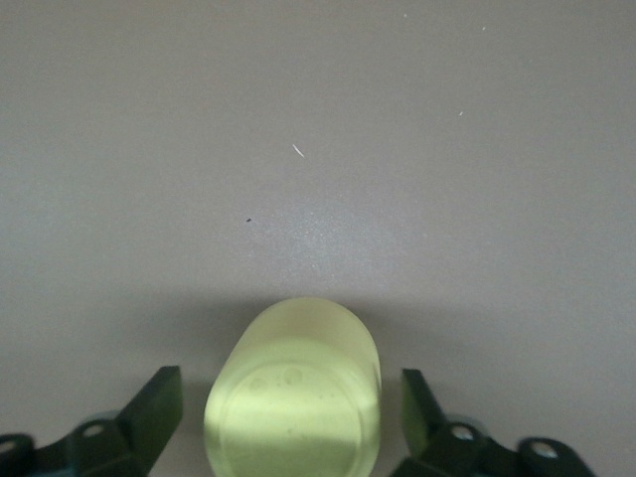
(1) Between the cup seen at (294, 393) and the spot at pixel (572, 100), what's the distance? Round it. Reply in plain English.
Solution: The actual distance between the cup seen at (294, 393) and the spot at pixel (572, 100) is close to 22 cm.
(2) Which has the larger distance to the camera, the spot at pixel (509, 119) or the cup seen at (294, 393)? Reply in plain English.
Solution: For the spot at pixel (509, 119) versus the cup seen at (294, 393), the deeper object is the spot at pixel (509, 119).
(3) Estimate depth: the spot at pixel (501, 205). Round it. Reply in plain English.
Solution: The spot at pixel (501, 205) lies at roughly 21 cm from the camera.
